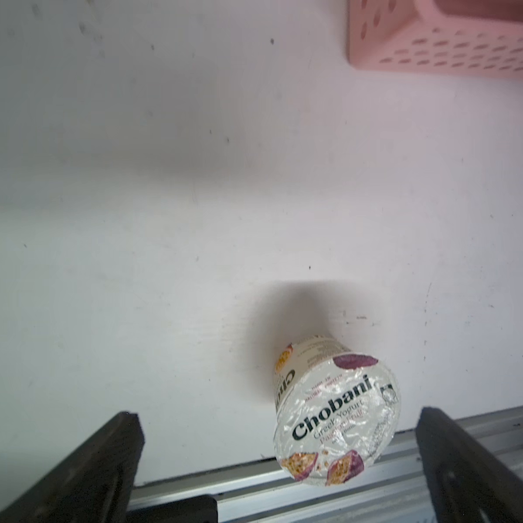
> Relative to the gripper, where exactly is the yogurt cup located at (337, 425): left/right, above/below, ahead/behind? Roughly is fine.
Right 4 centimetres / down 10 centimetres / forward 7 centimetres.
